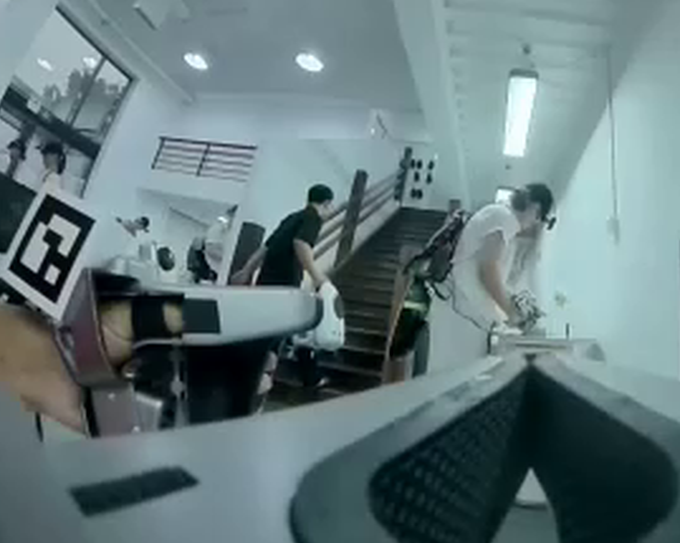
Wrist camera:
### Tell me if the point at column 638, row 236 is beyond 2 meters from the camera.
No.

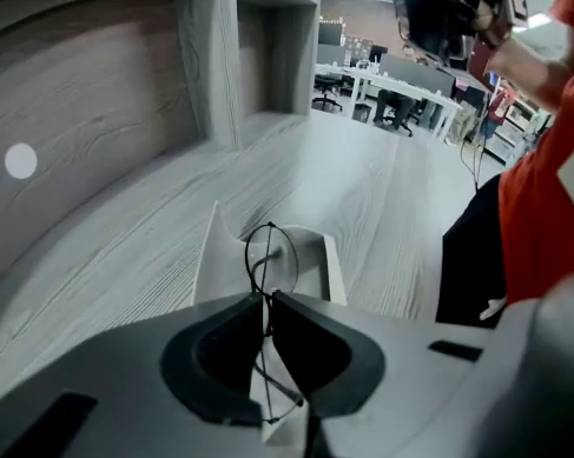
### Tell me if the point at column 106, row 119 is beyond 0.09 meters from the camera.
Yes.

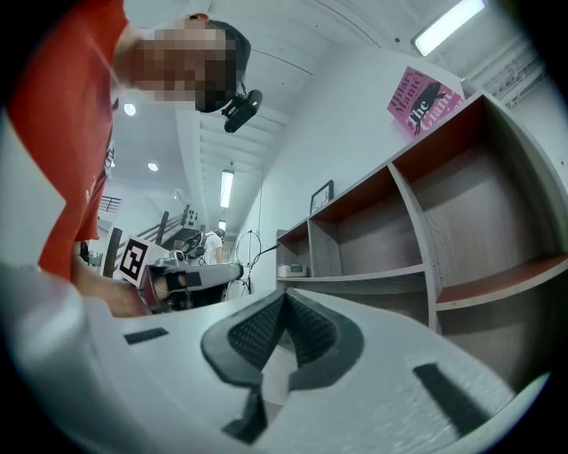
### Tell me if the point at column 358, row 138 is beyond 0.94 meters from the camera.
No.

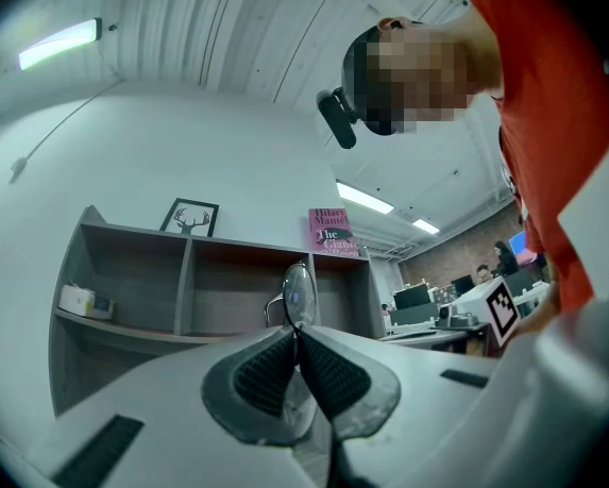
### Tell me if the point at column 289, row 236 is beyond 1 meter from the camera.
No.

